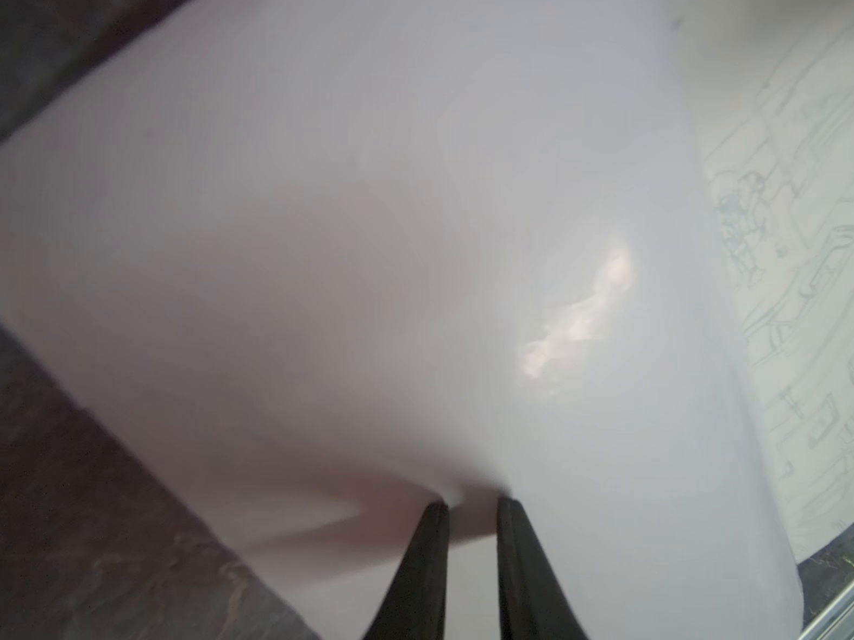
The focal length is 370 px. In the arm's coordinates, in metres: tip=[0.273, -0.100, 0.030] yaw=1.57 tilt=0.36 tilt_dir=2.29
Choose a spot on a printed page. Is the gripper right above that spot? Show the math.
Printed page: pixel (845, 87)
Where the gripper would land: (463, 487)
Offset right in the picture ~ 0.132 m
Offset up in the picture ~ 0.110 m
Picture right, in the arm's axes = (cos(yaw), sin(yaw)) = (cos(1.57), sin(1.57)) = (0.001, 1.000)
Picture up, in the arm's axes = (-sin(yaw), cos(yaw)) = (-1.000, 0.001)
Move = offset right * picture right + offset up * picture up = 0.132 * (0.001, 1.000) + 0.110 * (-1.000, 0.001) = (-0.110, 0.132) m
Target = tip + move = (0.273, -0.100) + (-0.110, 0.132) = (0.163, 0.032) m
Distance to move = sqrt((-0.110)**2 + 0.132**2) = 0.172 m
Lined up (within 0.02 m)? 0.172 >= 0.02, so no
